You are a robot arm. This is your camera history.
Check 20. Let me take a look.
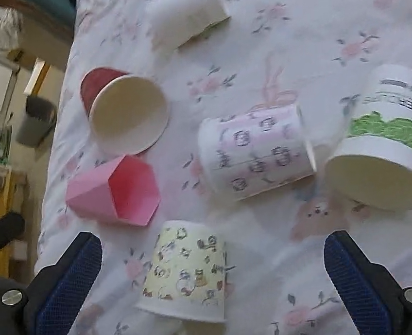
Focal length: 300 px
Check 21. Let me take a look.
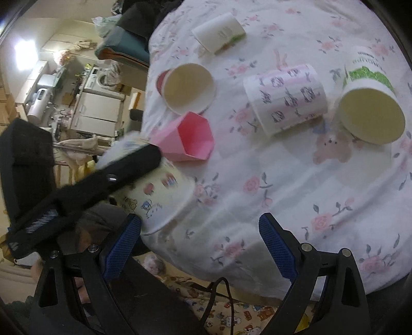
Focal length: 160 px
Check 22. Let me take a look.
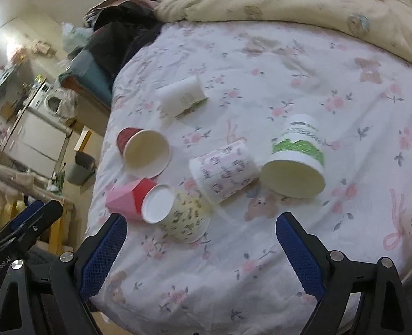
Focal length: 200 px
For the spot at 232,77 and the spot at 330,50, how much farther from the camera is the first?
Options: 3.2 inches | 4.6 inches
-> 4.6 inches
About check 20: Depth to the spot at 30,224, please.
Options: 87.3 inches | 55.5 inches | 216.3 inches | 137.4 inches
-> 55.5 inches
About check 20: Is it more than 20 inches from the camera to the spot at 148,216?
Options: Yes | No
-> No
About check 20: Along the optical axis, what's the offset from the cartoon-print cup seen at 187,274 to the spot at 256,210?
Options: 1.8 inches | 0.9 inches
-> 1.8 inches
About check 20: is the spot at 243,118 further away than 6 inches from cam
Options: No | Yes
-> Yes
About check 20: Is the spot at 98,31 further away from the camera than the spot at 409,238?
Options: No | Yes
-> Yes
